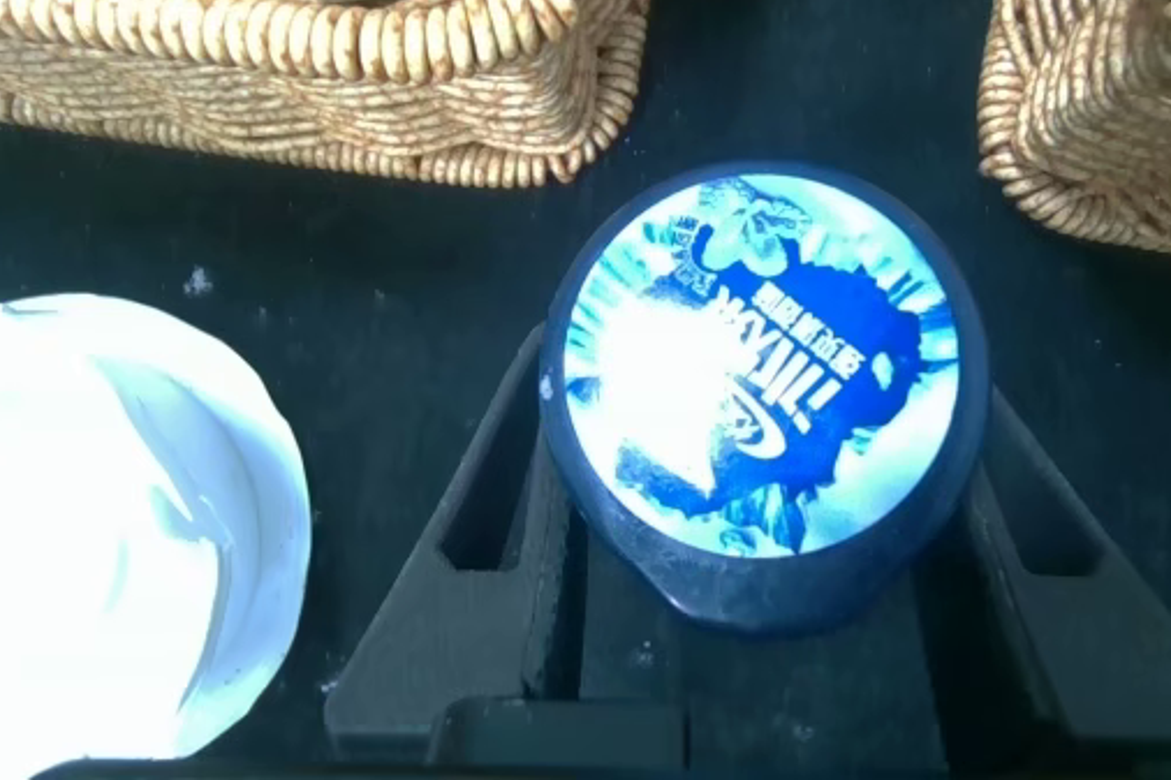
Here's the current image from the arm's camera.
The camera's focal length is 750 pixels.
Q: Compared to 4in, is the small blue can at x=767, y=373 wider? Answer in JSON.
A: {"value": false}
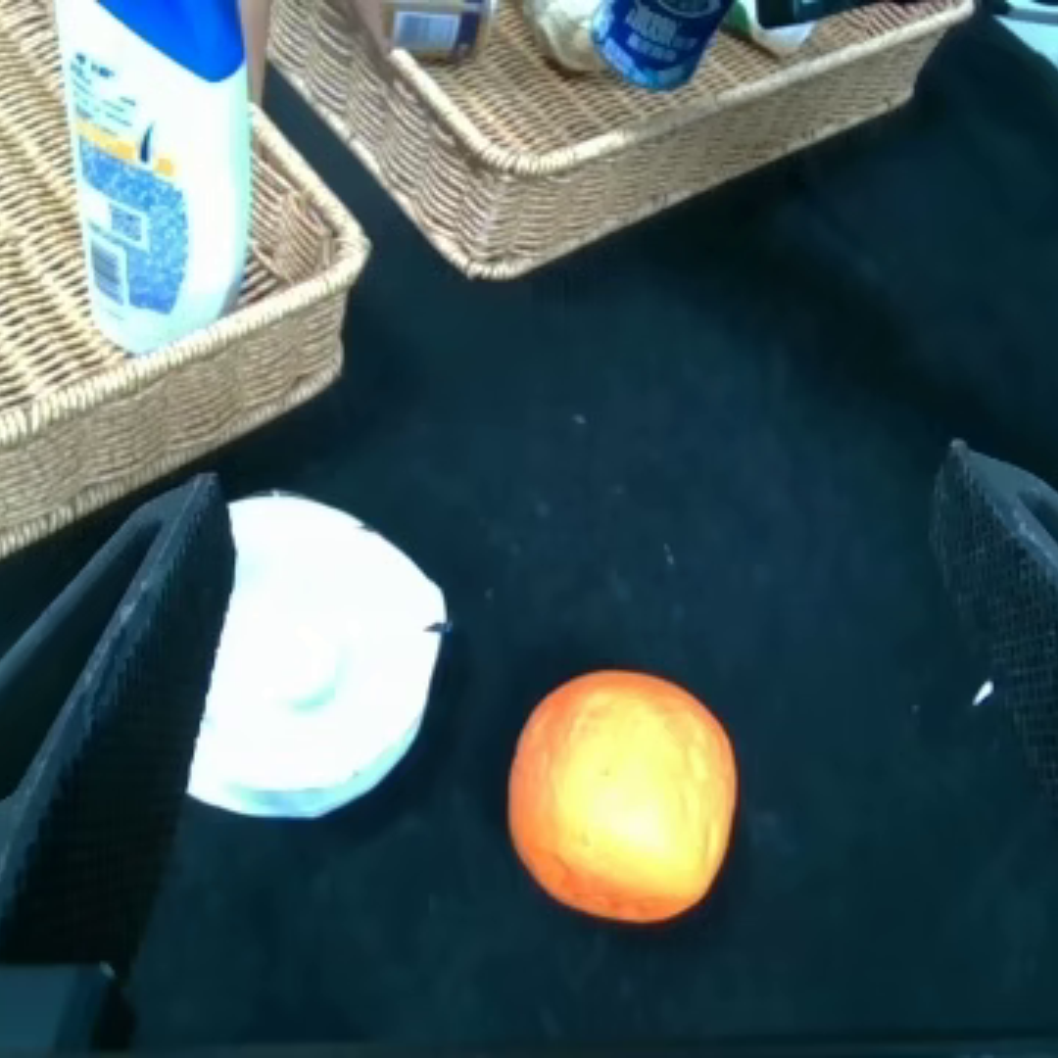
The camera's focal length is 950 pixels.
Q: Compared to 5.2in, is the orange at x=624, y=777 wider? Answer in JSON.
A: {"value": false}
